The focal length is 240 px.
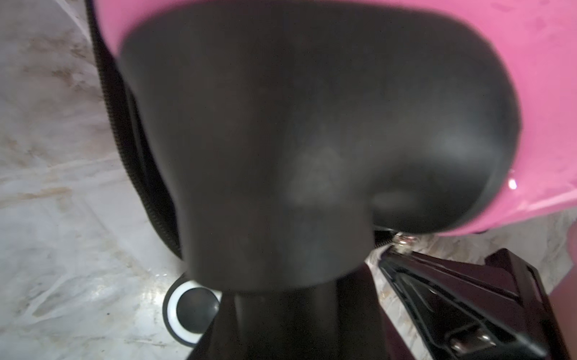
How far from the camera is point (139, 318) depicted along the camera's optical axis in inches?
8.73

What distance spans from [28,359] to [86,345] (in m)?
0.04

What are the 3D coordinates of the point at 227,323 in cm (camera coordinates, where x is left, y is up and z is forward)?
(1.6, -3.6, 6.6)

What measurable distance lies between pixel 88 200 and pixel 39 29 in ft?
0.42

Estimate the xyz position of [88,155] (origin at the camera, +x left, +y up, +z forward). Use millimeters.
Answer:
(161, 19, 205)

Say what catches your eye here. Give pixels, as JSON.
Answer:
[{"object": "rounded black corner guard", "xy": [297, 118]}]

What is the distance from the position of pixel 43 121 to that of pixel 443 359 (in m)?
0.33

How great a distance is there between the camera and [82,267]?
207mm

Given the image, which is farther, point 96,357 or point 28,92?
point 96,357

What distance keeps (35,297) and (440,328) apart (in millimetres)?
296

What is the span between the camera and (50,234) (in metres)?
0.20

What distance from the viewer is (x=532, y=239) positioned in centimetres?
40.9

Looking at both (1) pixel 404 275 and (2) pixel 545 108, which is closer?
(2) pixel 545 108

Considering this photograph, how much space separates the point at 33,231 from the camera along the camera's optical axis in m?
0.20

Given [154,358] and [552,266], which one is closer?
[154,358]

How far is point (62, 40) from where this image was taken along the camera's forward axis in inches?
7.74

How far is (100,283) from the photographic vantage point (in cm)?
21.2

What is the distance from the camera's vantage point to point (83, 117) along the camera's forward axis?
0.20 m
